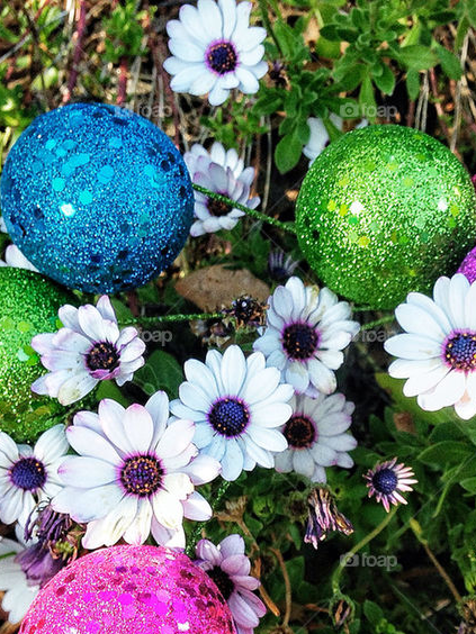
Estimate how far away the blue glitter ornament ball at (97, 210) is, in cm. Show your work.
Opposite edges: (0, 198), (194, 198)
Physical size ≈ 7.3 cm
Size in the image = 194 - 0 = 194 px
Focal length ≈ 910 px
Distance = focal length · physical size / size in the image = 910 · 7.3 / 194 = 34.2 cm
